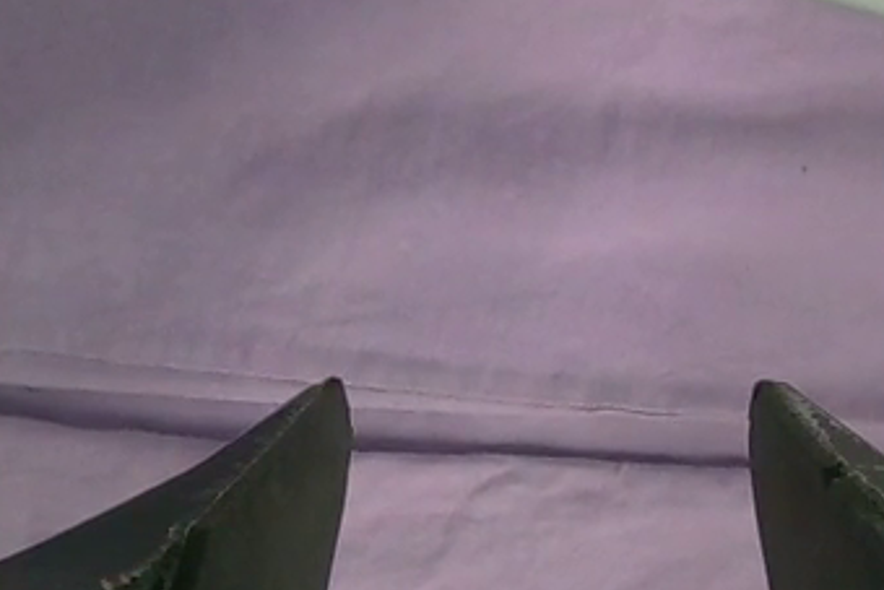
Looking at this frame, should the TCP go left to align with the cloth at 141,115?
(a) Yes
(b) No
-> (a) Yes
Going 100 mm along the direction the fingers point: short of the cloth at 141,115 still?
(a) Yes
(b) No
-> (b) No
